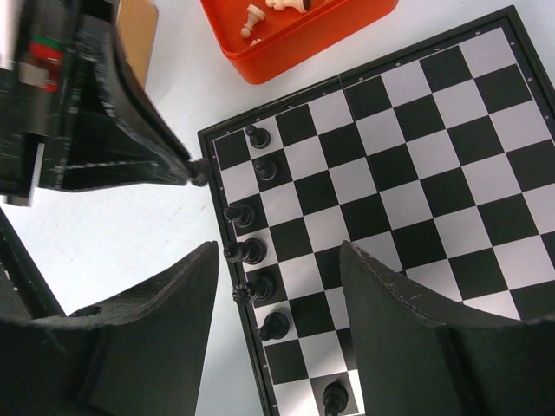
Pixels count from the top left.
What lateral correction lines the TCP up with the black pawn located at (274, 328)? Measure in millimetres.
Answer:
5 left
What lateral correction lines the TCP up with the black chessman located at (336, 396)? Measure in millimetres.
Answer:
48 right
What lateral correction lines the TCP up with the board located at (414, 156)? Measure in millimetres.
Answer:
119 right
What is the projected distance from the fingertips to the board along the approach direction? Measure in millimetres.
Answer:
143
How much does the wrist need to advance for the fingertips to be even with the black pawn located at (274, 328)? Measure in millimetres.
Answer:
24
